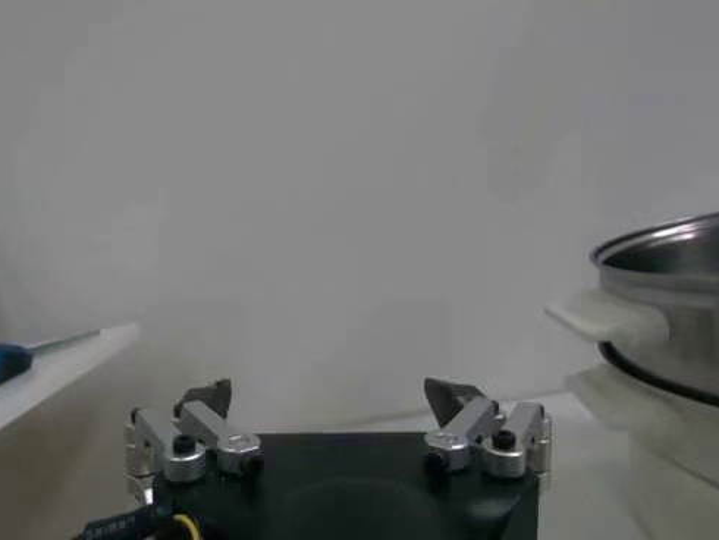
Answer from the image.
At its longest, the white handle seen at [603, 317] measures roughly 77 mm.
